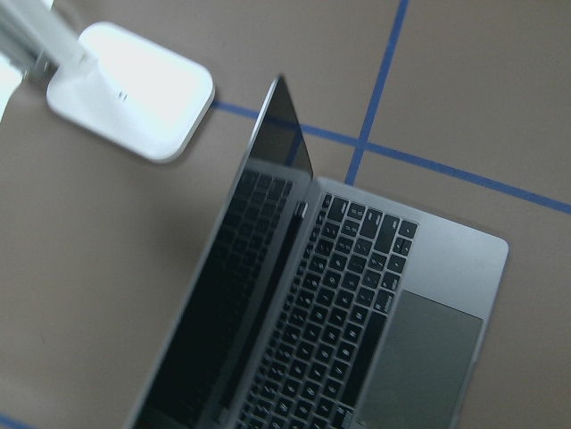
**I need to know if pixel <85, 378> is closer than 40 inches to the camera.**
yep

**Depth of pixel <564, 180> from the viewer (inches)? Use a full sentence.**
In camera coordinates, pixel <564, 180> has a depth of 17.4 inches.

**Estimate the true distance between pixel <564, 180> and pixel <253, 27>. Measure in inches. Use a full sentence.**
Between pixel <564, 180> and pixel <253, 27>, the distance is 15.0 inches.

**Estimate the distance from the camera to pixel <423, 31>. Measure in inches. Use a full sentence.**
The estimated depth of pixel <423, 31> from the camera is 18.6 inches.

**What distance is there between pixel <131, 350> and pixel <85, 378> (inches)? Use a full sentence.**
The distance of pixel <131, 350> from pixel <85, 378> is about 2.1 inches.

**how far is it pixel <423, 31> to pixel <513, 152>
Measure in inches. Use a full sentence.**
The distance of pixel <423, 31> from pixel <513, 152> is about 6.7 inches.

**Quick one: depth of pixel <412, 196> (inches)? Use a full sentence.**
The scene depth at pixel <412, 196> is 17.4 inches.

